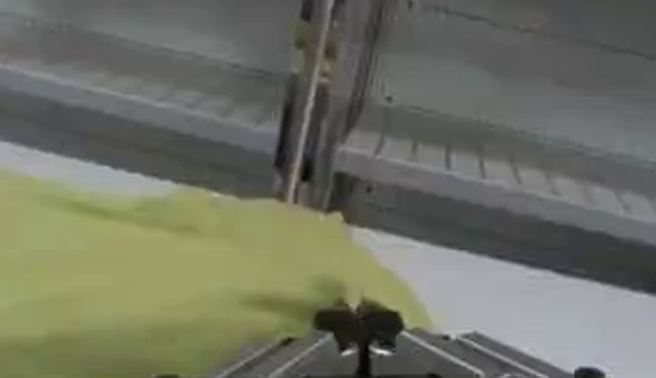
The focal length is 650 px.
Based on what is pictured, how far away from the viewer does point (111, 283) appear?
407 millimetres

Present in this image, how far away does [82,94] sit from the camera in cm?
106.4

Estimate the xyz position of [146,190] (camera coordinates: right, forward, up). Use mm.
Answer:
(-155, 554, -1)

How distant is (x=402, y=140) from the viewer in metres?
1.122

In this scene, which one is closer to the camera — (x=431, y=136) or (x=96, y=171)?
(x=96, y=171)

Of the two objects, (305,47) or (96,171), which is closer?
(96,171)

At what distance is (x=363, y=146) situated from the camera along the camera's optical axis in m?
1.045

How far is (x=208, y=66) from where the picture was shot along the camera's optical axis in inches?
53.11

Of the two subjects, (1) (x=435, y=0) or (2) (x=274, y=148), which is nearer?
(2) (x=274, y=148)

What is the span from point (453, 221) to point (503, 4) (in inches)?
18.10

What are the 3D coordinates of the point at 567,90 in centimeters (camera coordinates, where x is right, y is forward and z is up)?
(48.6, 129.0, 20.0)

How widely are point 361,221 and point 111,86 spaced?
0.602m

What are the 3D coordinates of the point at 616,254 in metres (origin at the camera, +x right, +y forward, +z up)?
(0.609, 1.344, -0.139)

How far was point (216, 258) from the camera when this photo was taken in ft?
1.512

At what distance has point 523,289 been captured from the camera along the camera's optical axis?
511 millimetres

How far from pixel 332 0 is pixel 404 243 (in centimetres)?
42.1

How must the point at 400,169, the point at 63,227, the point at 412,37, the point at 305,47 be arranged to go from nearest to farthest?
1. the point at 63,227
2. the point at 305,47
3. the point at 400,169
4. the point at 412,37

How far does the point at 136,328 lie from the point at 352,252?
0.194 metres

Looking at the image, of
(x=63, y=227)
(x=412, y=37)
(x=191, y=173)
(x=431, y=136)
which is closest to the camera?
(x=63, y=227)

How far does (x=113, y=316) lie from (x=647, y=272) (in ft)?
4.135

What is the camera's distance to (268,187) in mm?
1428

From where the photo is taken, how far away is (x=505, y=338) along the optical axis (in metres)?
0.437

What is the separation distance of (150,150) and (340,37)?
2.356ft
